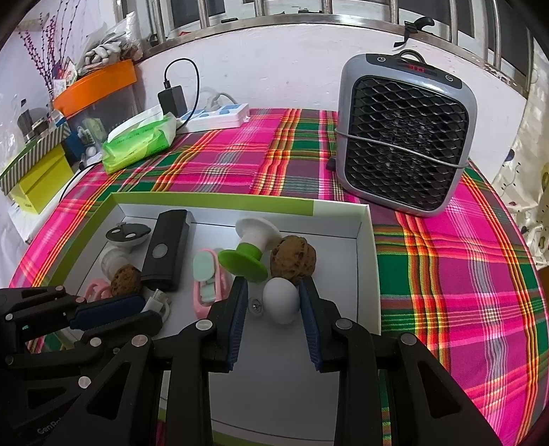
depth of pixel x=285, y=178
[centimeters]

22.4 cm

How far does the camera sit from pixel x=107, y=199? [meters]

0.172 m

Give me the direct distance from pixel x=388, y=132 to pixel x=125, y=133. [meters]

0.376 m

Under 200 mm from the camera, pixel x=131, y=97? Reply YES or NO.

NO

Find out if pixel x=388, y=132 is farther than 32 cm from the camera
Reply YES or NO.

NO

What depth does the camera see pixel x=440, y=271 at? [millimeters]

131 mm

